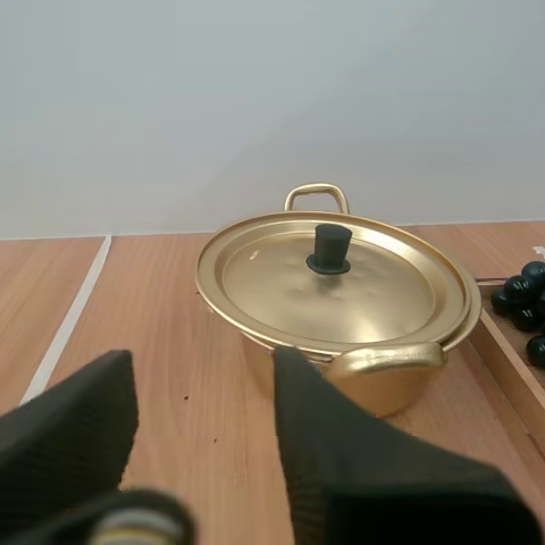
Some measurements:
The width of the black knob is 2 cm.
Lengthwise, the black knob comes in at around 3 cm.
